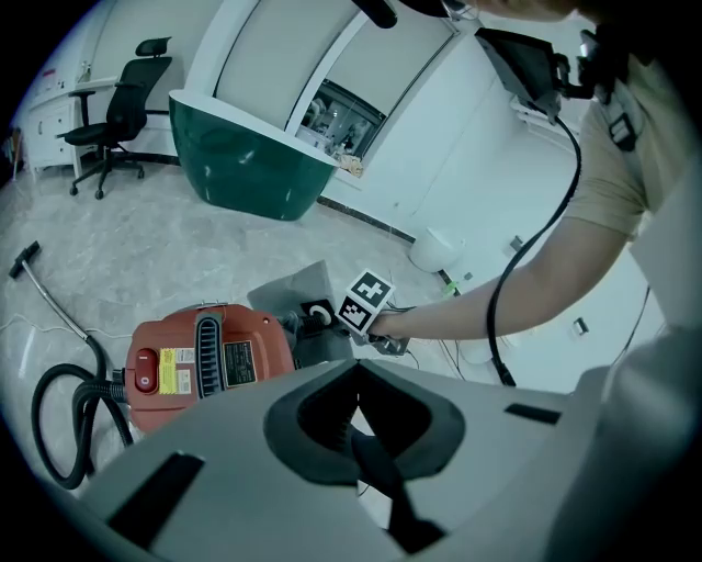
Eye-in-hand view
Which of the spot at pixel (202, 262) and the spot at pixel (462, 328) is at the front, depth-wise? spot at pixel (462, 328)
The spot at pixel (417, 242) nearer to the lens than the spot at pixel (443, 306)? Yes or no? No
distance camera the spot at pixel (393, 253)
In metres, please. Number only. 1.84
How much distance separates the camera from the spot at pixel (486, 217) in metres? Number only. 1.75
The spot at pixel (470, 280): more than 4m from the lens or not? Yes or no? No
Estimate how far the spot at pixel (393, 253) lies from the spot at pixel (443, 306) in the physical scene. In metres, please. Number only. 1.65
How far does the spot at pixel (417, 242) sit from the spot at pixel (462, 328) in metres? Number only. 1.85
